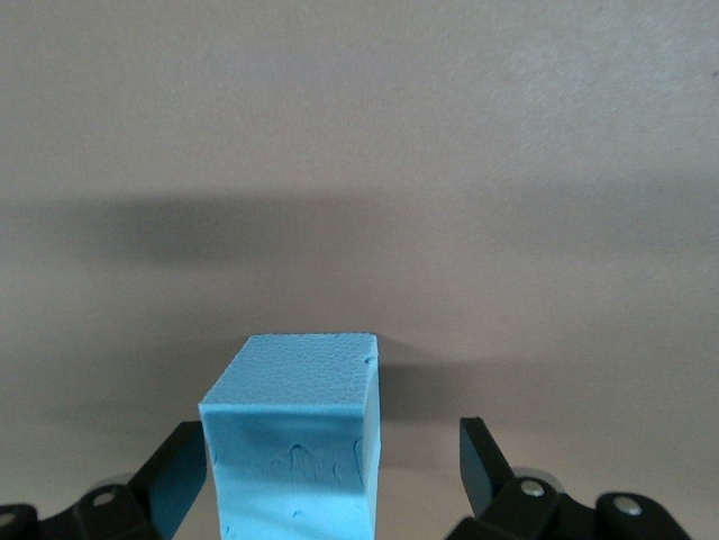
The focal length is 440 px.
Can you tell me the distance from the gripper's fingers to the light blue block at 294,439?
3.6 centimeters
